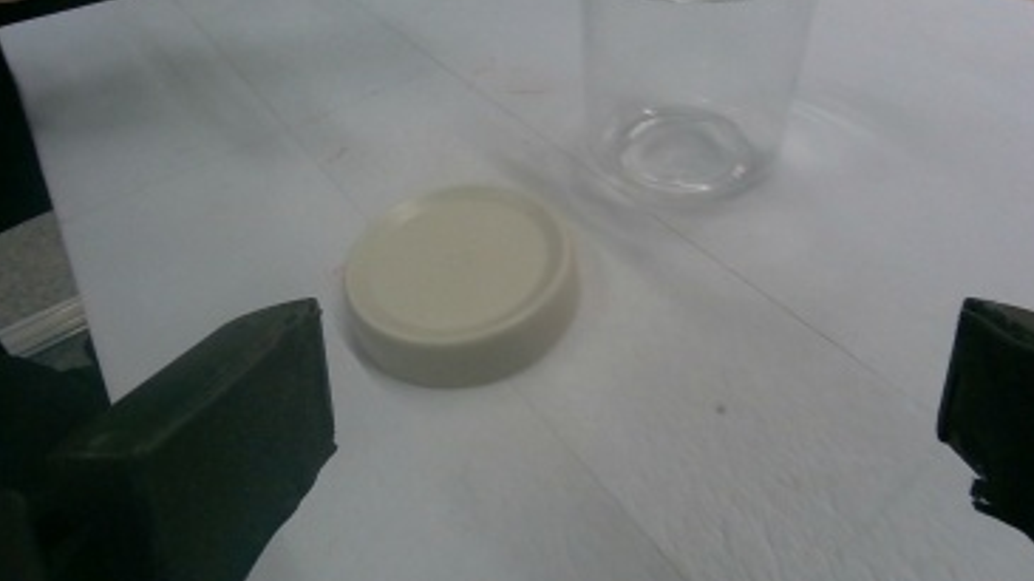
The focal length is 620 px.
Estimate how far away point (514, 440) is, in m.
0.191
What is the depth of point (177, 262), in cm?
25.3
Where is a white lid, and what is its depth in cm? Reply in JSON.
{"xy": [463, 270], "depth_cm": 21.5}
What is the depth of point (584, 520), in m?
0.173
